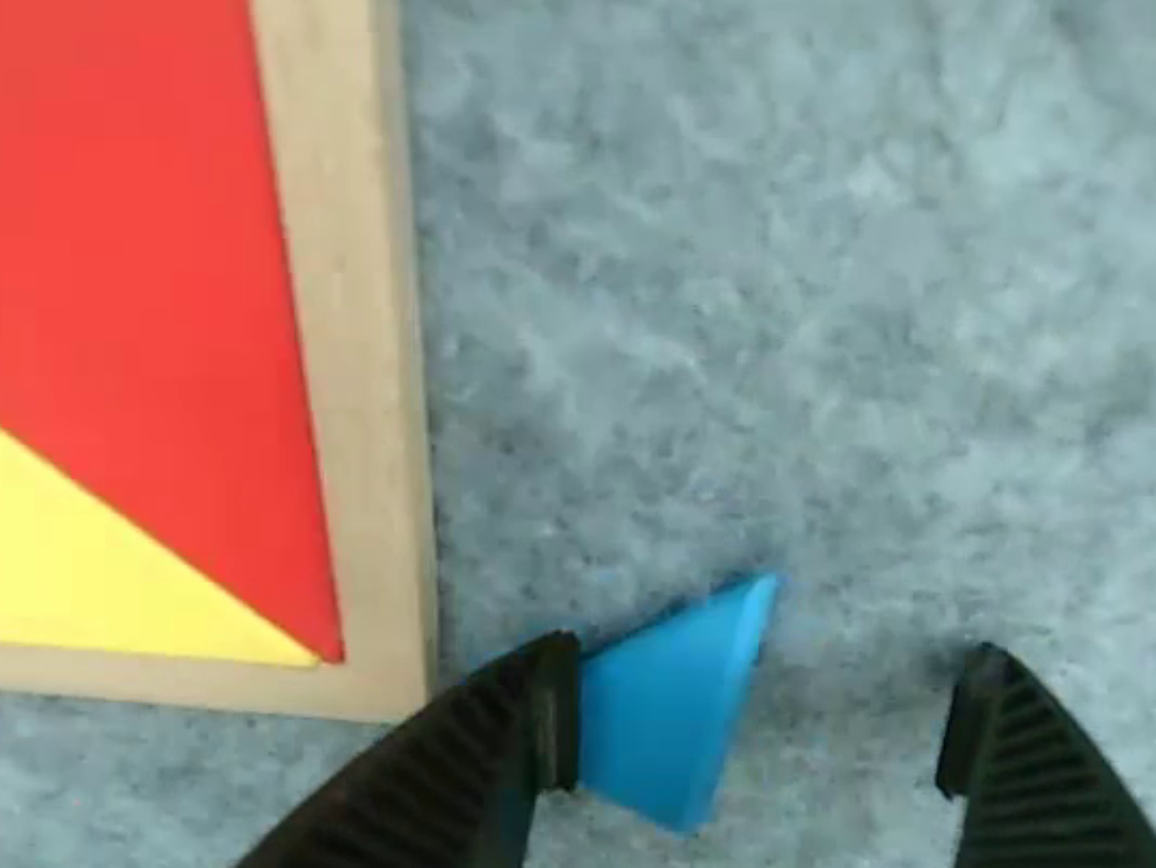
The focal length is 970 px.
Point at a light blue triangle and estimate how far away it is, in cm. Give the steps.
Location: (673, 695)
Edge pixels: (585, 660), (739, 707)
Size in the image = √((739 - 585)² + (707 - 660)²) = 161 px
True size ≈ 1.9 cm
Depth = focal length · true size / size in the image = 970 · 1.9 / 161 = 11.4 cm
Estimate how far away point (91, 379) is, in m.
0.09
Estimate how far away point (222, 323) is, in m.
0.09
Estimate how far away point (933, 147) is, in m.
0.09
